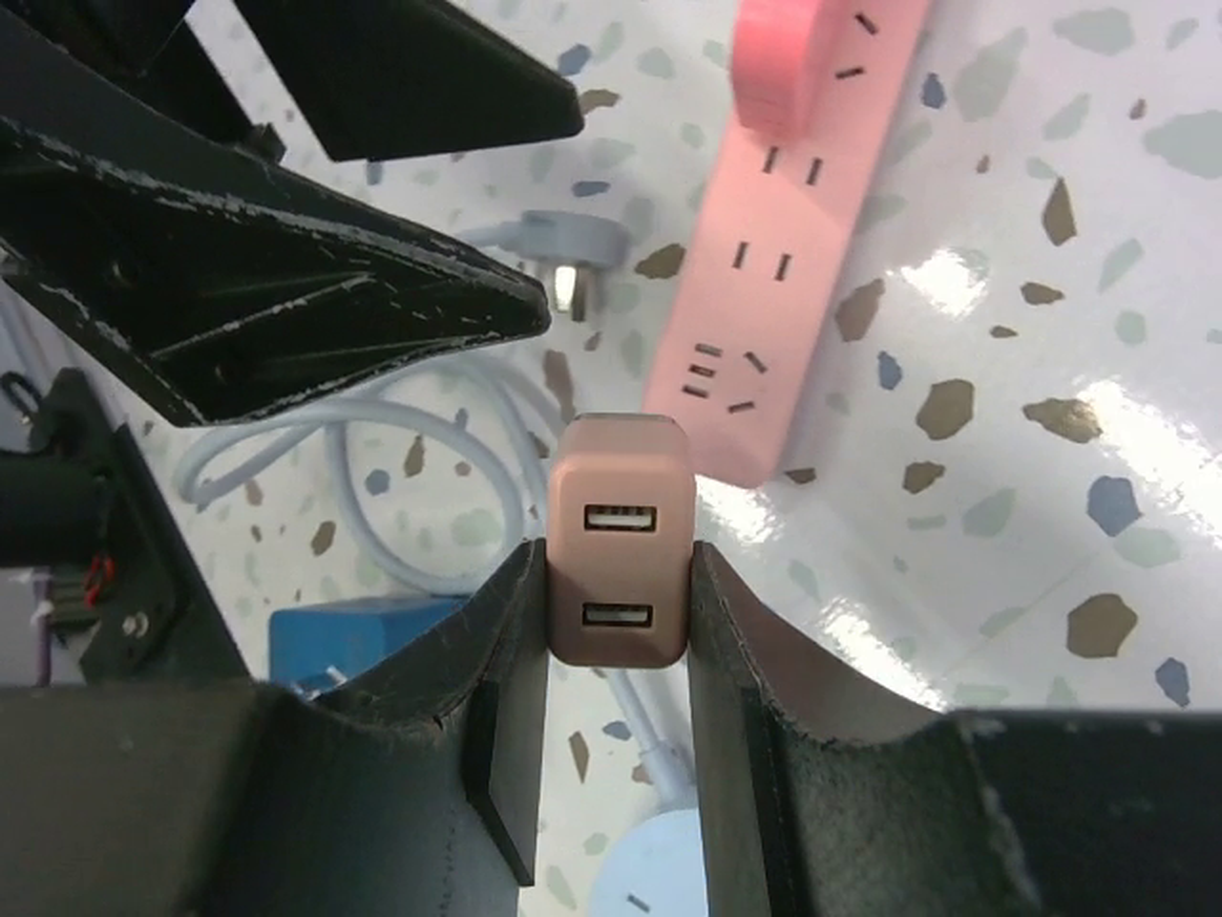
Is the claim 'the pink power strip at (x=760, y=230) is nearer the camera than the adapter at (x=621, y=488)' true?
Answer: No.
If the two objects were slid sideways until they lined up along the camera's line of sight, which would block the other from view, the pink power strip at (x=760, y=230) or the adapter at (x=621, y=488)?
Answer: The adapter.
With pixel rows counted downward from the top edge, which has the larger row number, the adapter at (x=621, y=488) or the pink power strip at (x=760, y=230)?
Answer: The adapter.
